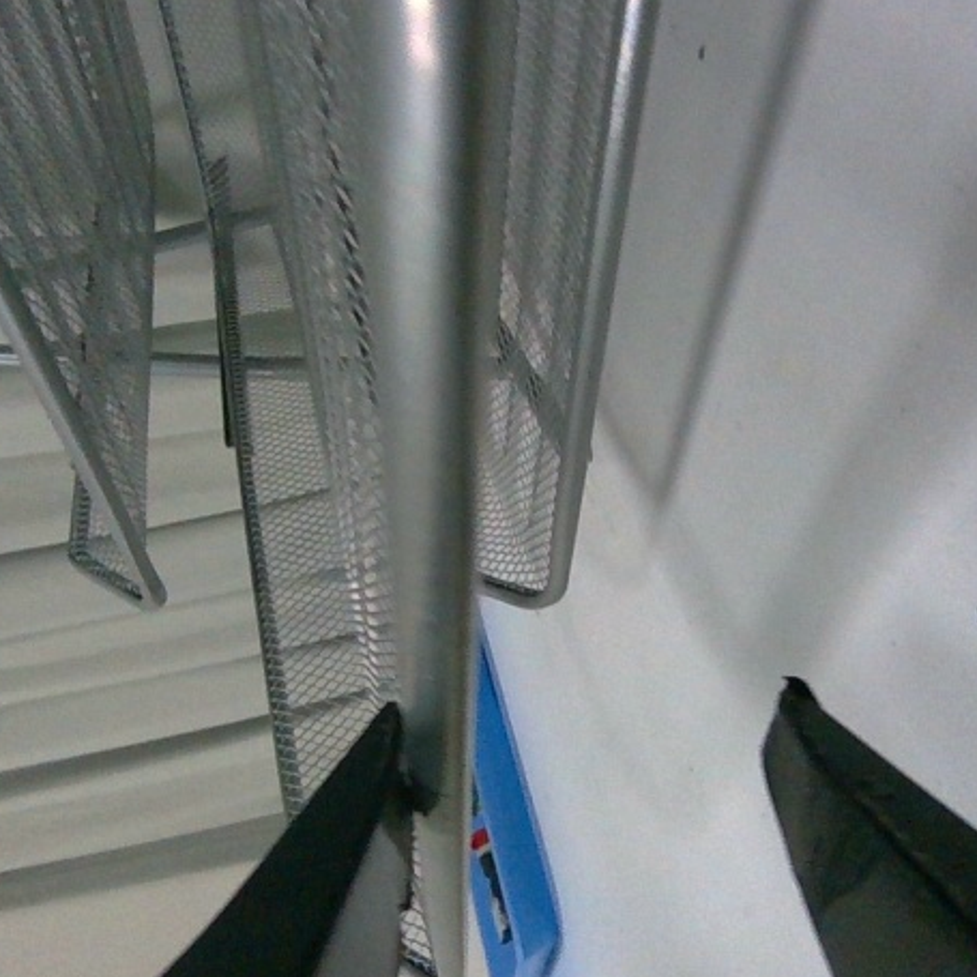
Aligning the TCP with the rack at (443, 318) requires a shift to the left.
